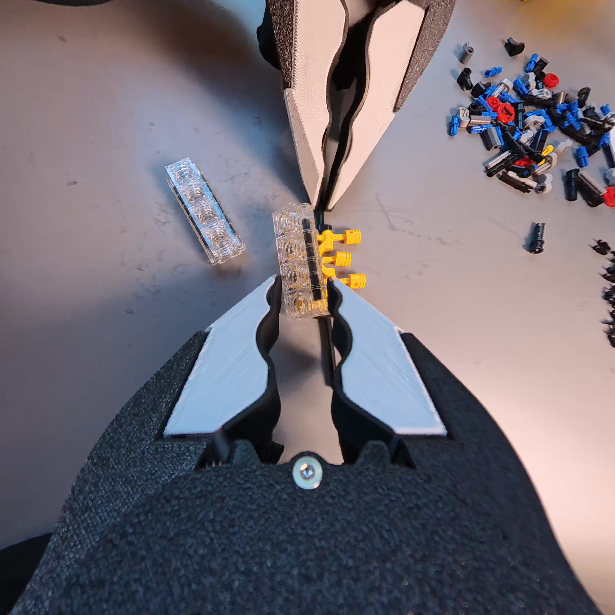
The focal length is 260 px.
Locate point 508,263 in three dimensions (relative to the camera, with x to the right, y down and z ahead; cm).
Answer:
(14.6, -3.2, 18.7)

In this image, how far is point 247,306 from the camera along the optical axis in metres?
0.11

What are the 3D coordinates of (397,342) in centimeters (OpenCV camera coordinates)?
(3.2, 1.2, 9.1)

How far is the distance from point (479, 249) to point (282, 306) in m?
0.15

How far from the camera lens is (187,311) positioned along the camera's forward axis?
0.16 metres

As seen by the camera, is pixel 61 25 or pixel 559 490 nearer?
pixel 559 490

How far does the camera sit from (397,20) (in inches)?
4.98

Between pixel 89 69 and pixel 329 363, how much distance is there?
0.902 ft

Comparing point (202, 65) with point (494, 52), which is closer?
point (202, 65)

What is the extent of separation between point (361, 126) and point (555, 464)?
239 millimetres

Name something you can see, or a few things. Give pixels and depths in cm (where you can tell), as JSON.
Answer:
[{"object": "lone black pin", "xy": [536, 237], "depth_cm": 19.0}, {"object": "clear block", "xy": [299, 266]}, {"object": "pistons", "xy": [342, 258], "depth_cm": 16.8}]

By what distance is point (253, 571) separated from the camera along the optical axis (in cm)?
4.0

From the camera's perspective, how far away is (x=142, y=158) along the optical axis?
18.1cm

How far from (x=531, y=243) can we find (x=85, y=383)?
0.31 m

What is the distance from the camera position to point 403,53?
13.4 centimetres

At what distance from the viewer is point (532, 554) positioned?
45mm

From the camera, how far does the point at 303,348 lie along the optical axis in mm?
165

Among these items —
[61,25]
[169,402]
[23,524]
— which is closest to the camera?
[169,402]
